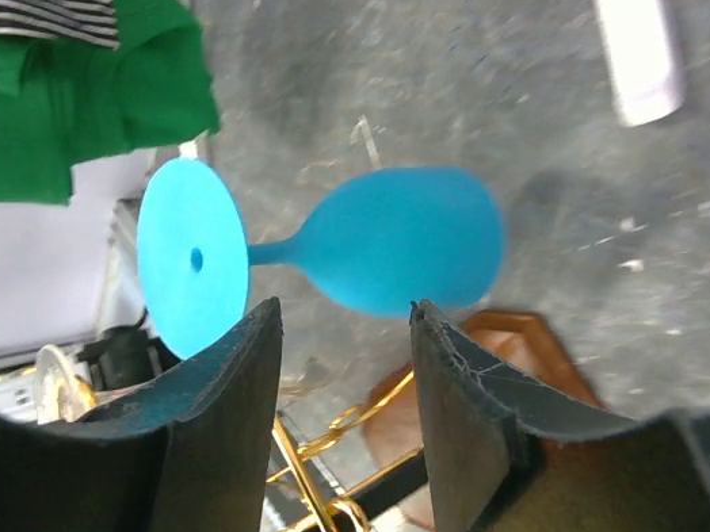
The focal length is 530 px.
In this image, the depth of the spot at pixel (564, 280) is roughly 359 mm.
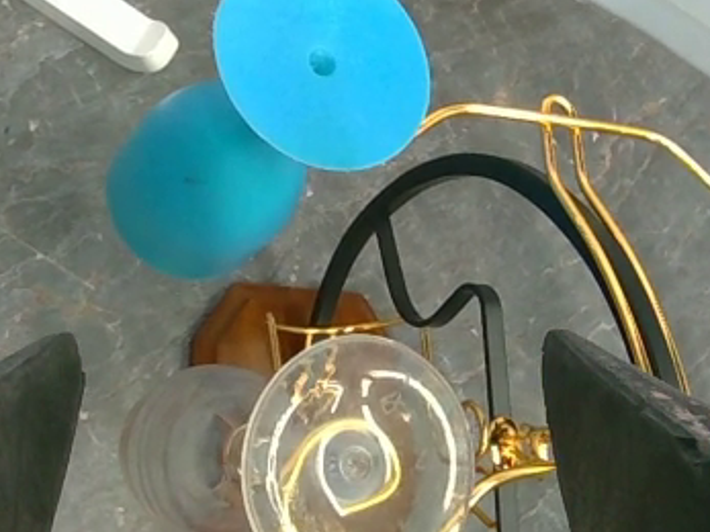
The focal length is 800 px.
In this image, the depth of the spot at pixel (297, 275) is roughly 518 mm.
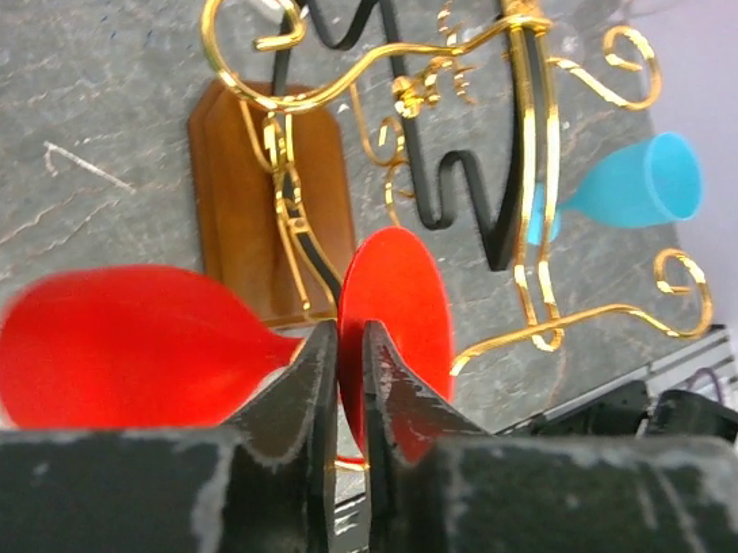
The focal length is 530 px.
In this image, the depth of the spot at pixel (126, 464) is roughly 33 mm.
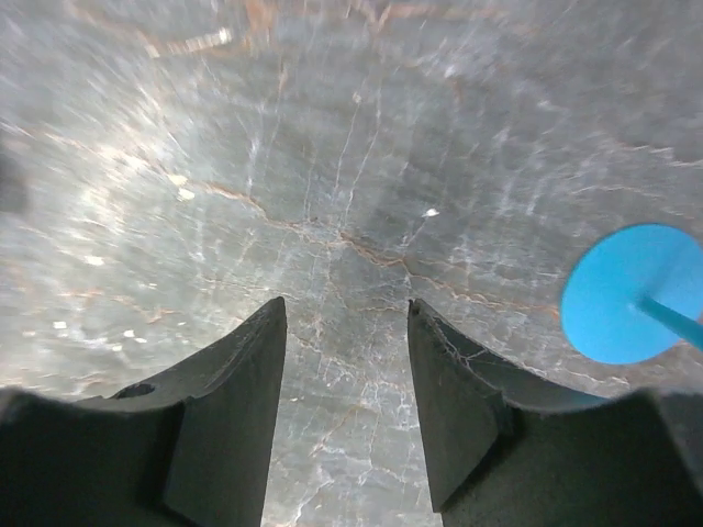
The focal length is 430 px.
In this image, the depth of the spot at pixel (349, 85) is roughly 172 mm.
